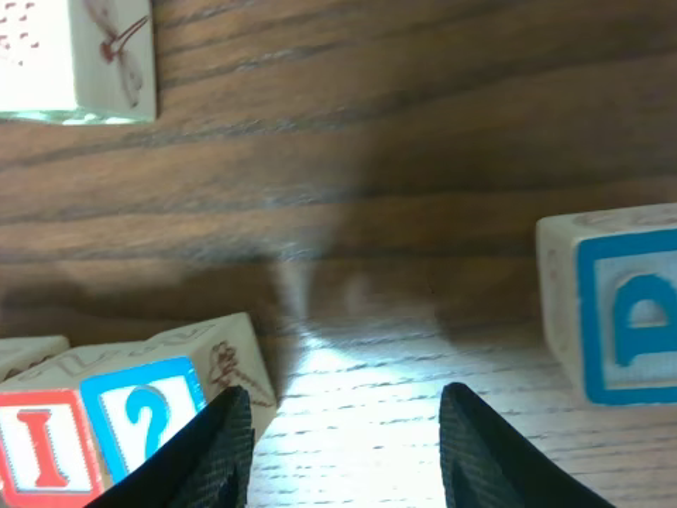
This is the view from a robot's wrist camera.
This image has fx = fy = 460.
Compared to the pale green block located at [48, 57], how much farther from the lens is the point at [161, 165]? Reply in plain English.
Depth difference is 3.2 cm.
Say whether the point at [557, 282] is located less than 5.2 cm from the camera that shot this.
no
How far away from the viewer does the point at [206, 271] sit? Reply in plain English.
The point at [206, 271] sits about 12.3 cm away.
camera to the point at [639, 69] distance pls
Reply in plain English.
It's about 9.4 cm away.
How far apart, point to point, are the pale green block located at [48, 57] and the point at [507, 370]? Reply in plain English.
Just about 12.0 cm.
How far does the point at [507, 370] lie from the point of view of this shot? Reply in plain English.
Approximately 11.0 cm.
